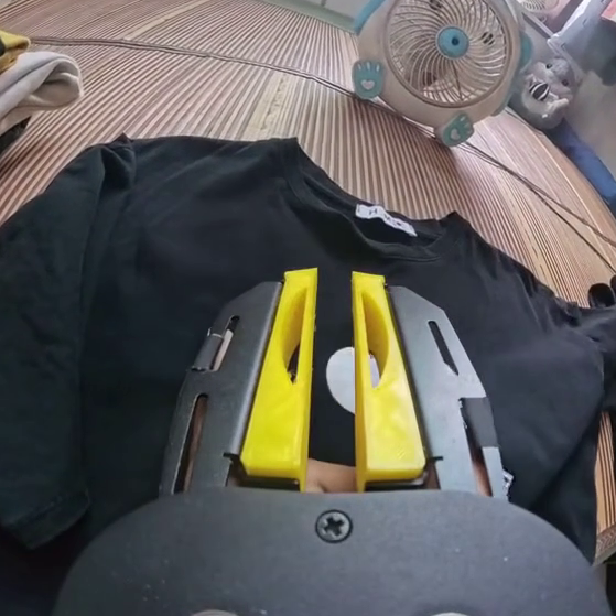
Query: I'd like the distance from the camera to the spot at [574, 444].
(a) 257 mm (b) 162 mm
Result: (a) 257 mm
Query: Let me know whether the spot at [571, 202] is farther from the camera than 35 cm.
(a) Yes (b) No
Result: (a) Yes
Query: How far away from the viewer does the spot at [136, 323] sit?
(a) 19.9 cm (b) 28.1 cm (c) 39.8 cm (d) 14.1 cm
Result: (a) 19.9 cm
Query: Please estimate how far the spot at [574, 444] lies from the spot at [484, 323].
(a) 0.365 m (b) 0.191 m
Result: (b) 0.191 m
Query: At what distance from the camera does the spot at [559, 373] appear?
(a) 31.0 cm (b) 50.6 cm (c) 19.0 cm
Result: (a) 31.0 cm
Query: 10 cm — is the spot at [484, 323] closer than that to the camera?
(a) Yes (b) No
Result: (b) No
